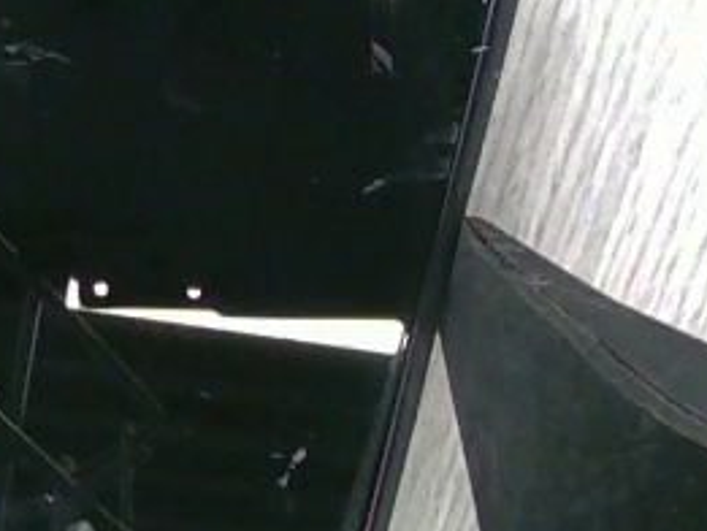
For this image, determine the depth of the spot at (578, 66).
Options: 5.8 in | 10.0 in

5.8 in

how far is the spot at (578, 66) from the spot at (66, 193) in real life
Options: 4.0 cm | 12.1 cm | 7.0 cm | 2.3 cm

7.0 cm

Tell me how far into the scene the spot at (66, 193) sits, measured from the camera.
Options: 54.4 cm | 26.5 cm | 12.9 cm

12.9 cm

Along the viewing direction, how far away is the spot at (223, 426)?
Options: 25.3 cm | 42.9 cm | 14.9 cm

14.9 cm

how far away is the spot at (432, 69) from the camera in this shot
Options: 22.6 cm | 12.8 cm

12.8 cm

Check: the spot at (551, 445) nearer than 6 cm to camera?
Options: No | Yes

No

